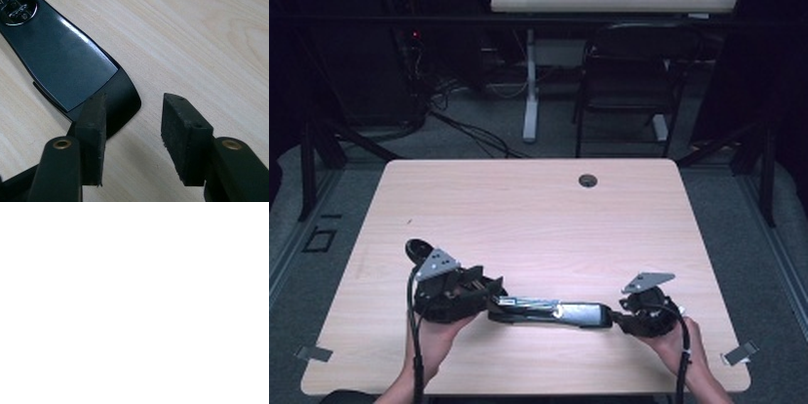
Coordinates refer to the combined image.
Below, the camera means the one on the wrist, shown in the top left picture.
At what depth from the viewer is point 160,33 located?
0.16 m

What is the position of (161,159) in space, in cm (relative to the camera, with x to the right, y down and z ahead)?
(1.6, 3.6, 13.4)

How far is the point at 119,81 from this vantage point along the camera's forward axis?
0.13m

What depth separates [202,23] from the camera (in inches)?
6.69

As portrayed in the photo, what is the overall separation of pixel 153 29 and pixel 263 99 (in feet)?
0.30

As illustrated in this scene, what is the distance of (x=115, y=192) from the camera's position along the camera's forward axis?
12.5 centimetres

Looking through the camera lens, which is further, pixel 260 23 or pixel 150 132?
pixel 260 23

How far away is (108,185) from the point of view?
4.97 inches

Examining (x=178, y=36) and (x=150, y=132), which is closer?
(x=150, y=132)

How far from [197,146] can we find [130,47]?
103 mm

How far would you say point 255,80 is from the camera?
6.21 inches

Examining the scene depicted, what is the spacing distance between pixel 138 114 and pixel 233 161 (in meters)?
0.08

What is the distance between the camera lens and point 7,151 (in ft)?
0.42

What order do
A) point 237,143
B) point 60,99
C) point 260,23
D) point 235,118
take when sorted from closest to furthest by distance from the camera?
point 237,143 → point 60,99 → point 235,118 → point 260,23

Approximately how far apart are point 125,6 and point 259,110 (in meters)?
0.13

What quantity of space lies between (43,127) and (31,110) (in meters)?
0.01

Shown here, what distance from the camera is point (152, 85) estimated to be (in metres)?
0.15

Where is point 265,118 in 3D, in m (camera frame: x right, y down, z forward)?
(0.087, 0.012, 0.149)

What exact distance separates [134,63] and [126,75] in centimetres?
2.4

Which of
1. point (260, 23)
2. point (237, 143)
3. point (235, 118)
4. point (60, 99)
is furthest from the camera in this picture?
point (260, 23)

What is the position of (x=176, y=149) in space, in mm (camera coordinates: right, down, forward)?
(16, 19, 85)

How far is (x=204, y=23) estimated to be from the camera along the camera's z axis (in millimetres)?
170

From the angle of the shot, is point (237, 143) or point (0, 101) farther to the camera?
point (0, 101)
